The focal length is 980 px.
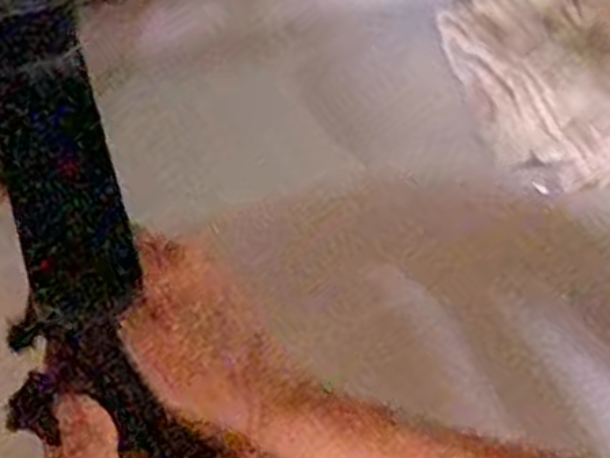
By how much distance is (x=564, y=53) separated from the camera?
0.514 metres

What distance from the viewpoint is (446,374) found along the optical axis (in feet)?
1.820

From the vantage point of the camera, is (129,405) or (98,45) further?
(98,45)

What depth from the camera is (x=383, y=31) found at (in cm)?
54.5

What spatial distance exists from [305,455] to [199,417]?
44 millimetres

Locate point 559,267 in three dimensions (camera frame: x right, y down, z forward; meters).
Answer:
(0.125, 0.018, 0.520)

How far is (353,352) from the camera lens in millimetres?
568

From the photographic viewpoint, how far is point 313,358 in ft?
1.872

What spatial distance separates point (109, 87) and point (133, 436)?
235mm

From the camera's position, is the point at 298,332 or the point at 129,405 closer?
the point at 129,405

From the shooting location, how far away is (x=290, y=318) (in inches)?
22.51

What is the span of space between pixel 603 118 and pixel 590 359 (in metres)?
0.118

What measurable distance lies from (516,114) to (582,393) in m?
0.140

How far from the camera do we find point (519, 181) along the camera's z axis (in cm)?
51.6

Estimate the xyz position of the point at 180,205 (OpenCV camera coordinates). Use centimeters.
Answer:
(-7.2, -1.3, 56.2)

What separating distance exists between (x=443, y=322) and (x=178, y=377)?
20.6 centimetres

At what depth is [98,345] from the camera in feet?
1.273

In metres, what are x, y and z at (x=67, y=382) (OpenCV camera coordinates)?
(-0.094, 0.061, 0.384)

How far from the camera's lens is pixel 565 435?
1.709 feet

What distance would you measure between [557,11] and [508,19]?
0.105 ft
